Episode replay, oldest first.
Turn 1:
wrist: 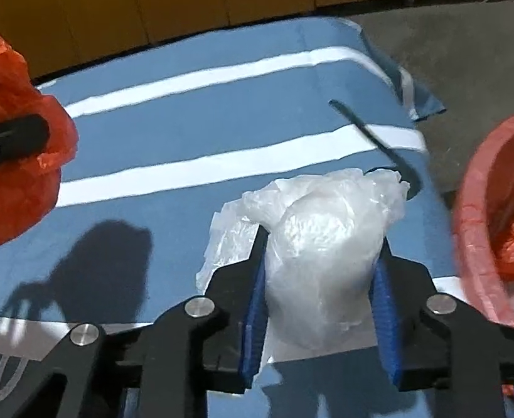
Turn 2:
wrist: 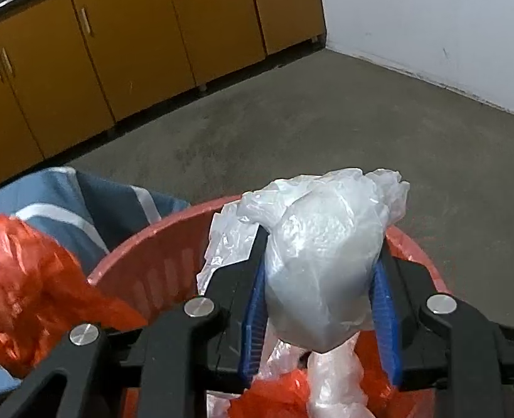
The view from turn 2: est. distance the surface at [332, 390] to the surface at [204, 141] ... 129.7cm
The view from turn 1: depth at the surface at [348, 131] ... 26.5cm
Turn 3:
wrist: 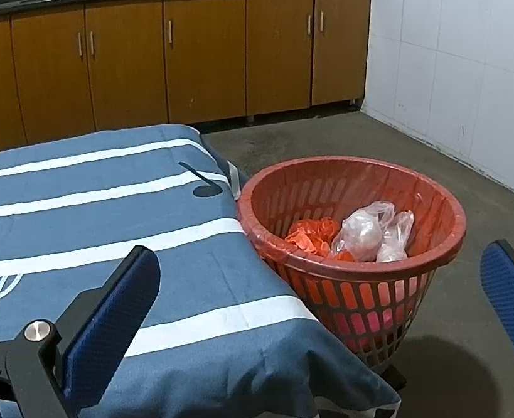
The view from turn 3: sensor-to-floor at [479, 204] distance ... 131.1cm
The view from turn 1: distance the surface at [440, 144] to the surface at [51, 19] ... 168.0cm
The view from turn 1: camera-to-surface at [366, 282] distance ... 10.1cm
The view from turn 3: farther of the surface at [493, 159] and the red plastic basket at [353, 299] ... the surface at [493, 159]
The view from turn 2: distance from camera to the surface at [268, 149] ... 132.9cm
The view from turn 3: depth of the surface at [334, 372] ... 32.1cm
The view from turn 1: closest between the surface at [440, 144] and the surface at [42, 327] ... the surface at [42, 327]
